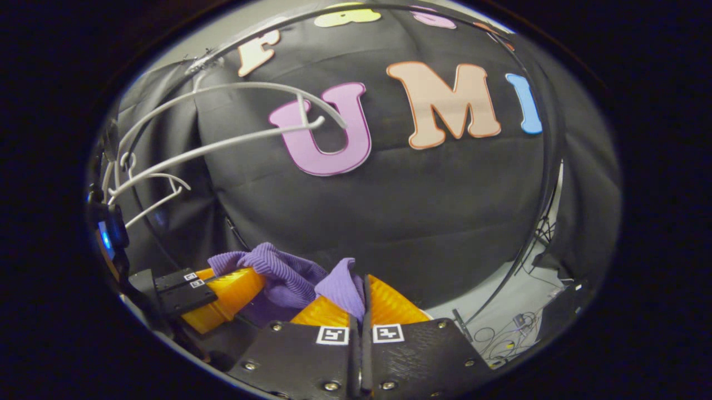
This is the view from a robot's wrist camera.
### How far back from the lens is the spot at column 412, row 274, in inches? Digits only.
27.1

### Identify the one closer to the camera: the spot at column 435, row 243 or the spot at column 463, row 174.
spot at column 463, row 174

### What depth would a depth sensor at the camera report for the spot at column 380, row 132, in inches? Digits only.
17.4

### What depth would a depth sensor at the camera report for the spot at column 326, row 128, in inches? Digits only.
18.0

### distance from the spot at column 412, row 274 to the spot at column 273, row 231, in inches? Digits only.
23.7

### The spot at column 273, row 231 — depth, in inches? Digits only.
24.1

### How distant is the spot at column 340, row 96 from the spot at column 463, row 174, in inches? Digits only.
17.7

